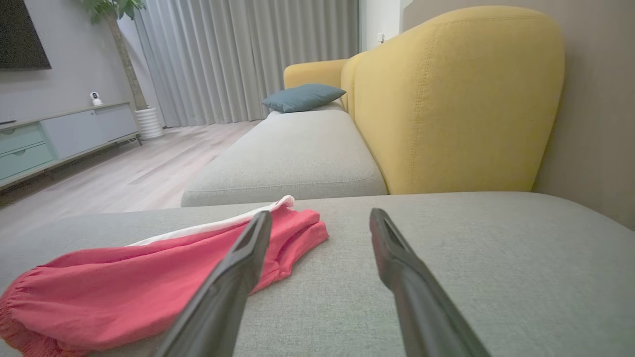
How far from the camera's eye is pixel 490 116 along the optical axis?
46.4cm

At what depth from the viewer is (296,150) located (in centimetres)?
75.6

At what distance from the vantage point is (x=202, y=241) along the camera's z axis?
28.3cm

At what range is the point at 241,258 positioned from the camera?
0.265 feet

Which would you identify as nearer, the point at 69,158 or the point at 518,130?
the point at 518,130

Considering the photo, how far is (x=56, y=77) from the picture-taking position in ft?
7.07

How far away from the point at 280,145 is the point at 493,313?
2.374 ft

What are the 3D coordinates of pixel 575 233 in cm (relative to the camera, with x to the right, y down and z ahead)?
(33.8, 4.6, 30.6)

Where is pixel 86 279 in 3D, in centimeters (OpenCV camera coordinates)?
(-20.8, 7.3, 21.1)

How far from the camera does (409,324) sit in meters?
0.07

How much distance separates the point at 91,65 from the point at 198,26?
4.480ft

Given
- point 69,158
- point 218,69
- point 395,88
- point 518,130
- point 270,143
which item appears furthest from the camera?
point 218,69

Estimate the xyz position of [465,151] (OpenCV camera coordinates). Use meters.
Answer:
(0.303, -0.097, 0.498)

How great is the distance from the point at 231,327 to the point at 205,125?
4.22 metres

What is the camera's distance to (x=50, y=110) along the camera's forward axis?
2106mm

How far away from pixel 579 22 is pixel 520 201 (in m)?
0.36

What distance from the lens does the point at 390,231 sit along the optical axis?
9.4cm

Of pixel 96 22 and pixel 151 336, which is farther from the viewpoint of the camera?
pixel 96 22

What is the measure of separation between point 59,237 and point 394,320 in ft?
1.81

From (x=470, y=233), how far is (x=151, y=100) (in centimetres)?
425.3

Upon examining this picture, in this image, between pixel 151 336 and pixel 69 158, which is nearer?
pixel 151 336

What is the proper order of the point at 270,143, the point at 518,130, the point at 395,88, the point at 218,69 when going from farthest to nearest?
1. the point at 218,69
2. the point at 270,143
3. the point at 395,88
4. the point at 518,130

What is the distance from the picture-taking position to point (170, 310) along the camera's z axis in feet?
0.69
